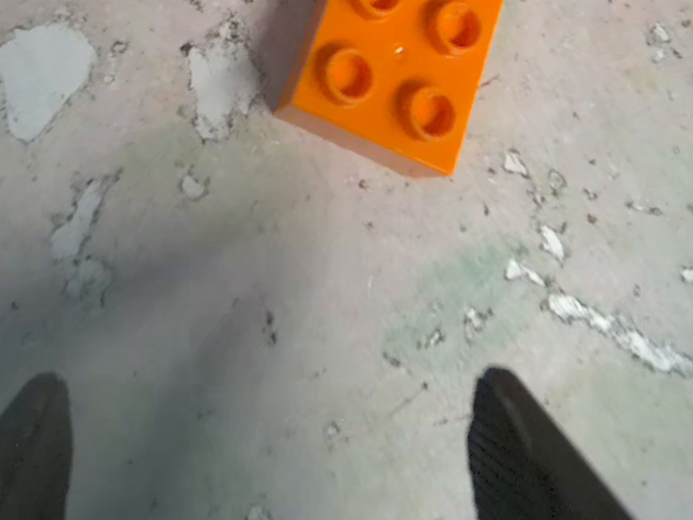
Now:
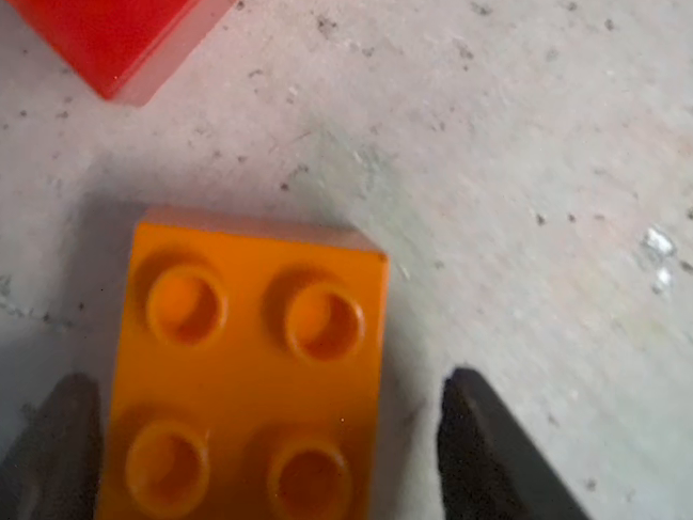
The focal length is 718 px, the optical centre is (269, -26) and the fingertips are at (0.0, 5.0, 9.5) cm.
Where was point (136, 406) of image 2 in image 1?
out of view
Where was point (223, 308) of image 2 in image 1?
out of view
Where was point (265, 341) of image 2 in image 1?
out of view
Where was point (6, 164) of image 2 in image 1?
out of view
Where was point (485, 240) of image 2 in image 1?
out of view
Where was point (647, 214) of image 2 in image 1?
[657, 14]
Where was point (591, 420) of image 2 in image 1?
[599, 123]
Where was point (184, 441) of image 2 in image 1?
out of view
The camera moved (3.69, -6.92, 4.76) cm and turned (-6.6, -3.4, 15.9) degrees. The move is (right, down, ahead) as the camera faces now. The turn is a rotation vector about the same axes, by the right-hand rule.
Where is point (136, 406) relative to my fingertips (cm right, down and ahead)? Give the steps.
Match in image 1: out of view, so can't triangulate
Depth by eye: about 8.1 cm
Right of the camera: about -1.5 cm
Down from the camera: about 4.5 cm
From the fingertips = (right, down, depth) - fingertips = (-1.5, 4.5, 8.1) - (0.0, 5.0, 9.5) = (-1.5, -0.5, -1.4) cm
Between the fingers? maybe
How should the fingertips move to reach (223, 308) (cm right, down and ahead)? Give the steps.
Match in image 1: out of view, so can't triangulate
Depth by eye: about 8.1 cm
Right of the camera: about -0.5 cm
Down from the camera: about 3.5 cm
From the fingertips = (right, down, depth) - fingertips = (-0.5, 3.5, 8.1) - (0.0, 5.0, 9.5) = (-0.5, -1.5, -1.4) cm
Between the fingers? no
